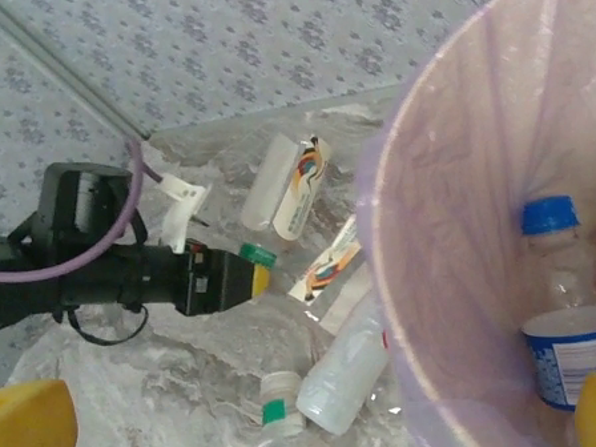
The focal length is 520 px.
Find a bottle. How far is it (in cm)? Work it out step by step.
Pixel: (338, 385)
Edges: (328, 350), (376, 379)
Apparent size = sqrt((376 - 328)**2 + (379 - 350)**2) = 56 px
Actual size ~ 4.9 cm
Distance from the camera = focal length * actual size / apparent size = 520 * 4.9 / 56 = 45.5 cm
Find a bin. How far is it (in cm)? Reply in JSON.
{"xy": [522, 111], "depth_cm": 26.4}
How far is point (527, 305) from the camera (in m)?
0.293
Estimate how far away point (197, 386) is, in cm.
59.1
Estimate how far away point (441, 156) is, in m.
0.239
